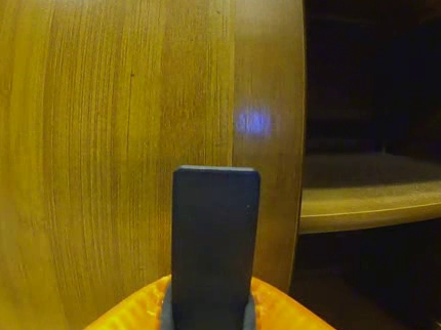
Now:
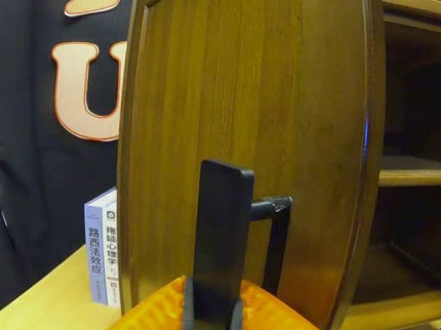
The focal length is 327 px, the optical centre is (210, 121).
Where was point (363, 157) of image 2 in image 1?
moved
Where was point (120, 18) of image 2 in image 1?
hidden
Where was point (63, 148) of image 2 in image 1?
out of view
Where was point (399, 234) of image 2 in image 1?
[375, 254]
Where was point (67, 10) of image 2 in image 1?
out of view
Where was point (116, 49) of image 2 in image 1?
hidden
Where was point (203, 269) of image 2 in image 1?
on the gripper
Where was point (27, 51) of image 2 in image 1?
out of view
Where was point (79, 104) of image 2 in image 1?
out of view
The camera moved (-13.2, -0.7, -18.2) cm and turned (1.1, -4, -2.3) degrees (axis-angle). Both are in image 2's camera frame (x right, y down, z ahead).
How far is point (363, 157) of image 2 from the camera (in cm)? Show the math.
Match in image 1: it moved, so can't triangulate
Estimated depth ≈ 11.3 cm
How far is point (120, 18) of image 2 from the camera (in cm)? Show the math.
Match in image 1: hidden, so can't triangulate
Estimated depth ≈ 89.2 cm
